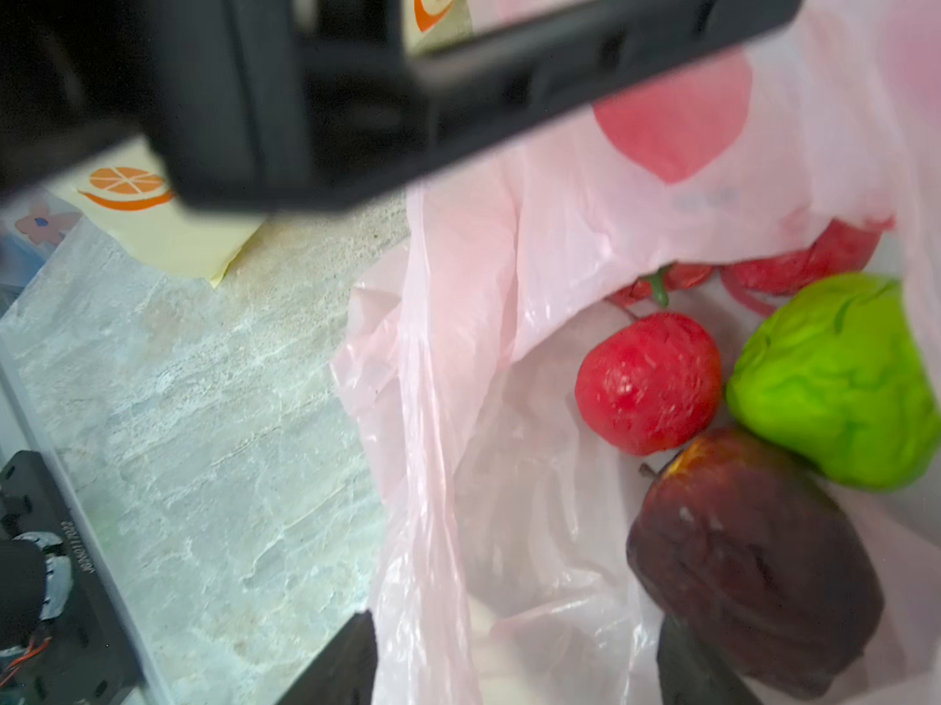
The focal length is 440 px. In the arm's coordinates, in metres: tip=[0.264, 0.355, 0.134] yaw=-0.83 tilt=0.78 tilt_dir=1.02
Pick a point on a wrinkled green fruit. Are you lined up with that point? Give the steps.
Wrinkled green fruit: pixel (829, 391)
Where the gripper would land if lowered straight down: (597, 579)
Gap right in the image ≈ 0.088 m
Gap up in the image ≈ 0.063 m
Image right, in the arm's axes = (cos(yaw), sin(yaw)) = (cos(-0.83), sin(-0.83)) = (0.675, -0.738)
Image up, in the arm's axes = (-sin(yaw), cos(yaw)) = (0.738, 0.675)
Move = gap right · image right + gap up · image up = 0.088 · (0.675, -0.738) + 0.063 · (0.738, 0.675) = (0.106, -0.022) m
Goal = tip + move = (0.264, 0.355) + (0.106, -0.022) = (0.370, 0.333) m
Distance to move = √(0.106² + (-0.022)²) = 0.108 m
Lined up (within 0.02 m)? 0.108 ≥ 0.02, so no
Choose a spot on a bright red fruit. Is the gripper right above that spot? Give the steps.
Bright red fruit: pixel (651, 375)
Where the gripper would land if lowered straight down: (597, 579)
Gap right in the image ≈ 0.030 m
Gap up in the image ≈ 0.076 m
Image right, in the arm's axes = (cos(yaw), sin(yaw)) = (cos(-0.83), sin(-0.83)) = (0.675, -0.738)
Image up, in the arm's axes = (-sin(yaw), cos(yaw)) = (0.738, 0.675)
Move = gap right · image right + gap up · image up = 0.030 · (0.675, -0.738) + 0.076 · (0.738, 0.675) = (0.076, 0.029) m
Goal = tip + move = (0.264, 0.355) + (0.076, 0.029) = (0.340, 0.384) m
Distance to move = √(0.076² + 0.029²) = 0.081 m
Lined up (within 0.02 m)? 0.081 ≥ 0.02, so no
